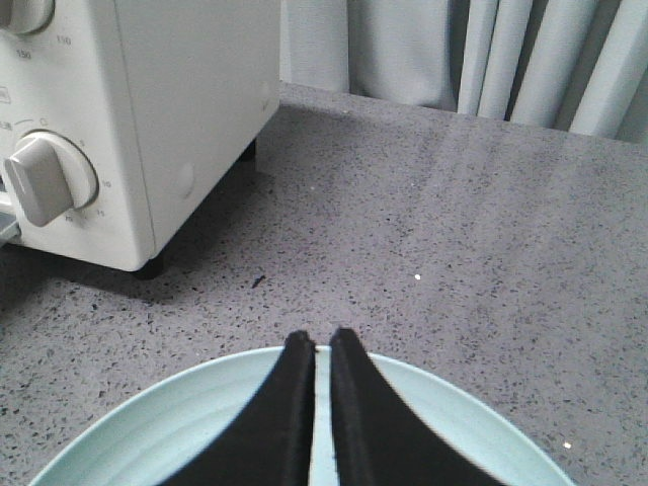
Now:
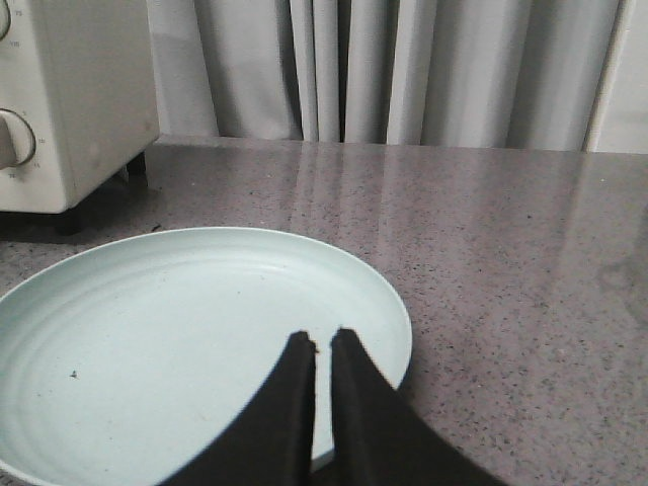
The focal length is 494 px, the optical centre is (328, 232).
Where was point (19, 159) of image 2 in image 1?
[77, 203]
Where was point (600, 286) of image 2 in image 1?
out of view
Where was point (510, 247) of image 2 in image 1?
out of view
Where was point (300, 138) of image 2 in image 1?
[453, 106]
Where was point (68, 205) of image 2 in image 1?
[144, 261]
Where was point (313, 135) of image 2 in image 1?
[472, 105]
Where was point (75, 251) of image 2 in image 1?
[148, 322]
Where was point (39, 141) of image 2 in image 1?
[104, 183]
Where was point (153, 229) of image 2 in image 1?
[254, 284]
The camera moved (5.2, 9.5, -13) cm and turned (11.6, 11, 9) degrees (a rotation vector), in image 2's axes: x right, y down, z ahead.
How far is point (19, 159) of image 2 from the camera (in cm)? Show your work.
Same point in image 1: (77, 203)
Lens distortion: small
Corrected for the turn = (77, 203) rotated by (-11.6, -11, -9) degrees = (-56, 360)
Shift in y = 360 − 159 = 201 px
Pixels from centre = 360 − 232 = 128 px
Depth = (focal length × move down − pixels from centre × move ahead) / shift = (494 × 9.5 − 128 × (-13)) / 201 = (4693 − (-1664)) / 201 = 6357 / 201 = 31.6 cm
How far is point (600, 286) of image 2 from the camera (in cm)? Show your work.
Same point in image 1: out of view, so can't triangulate
Depth by eye ≈ 33.4 cm
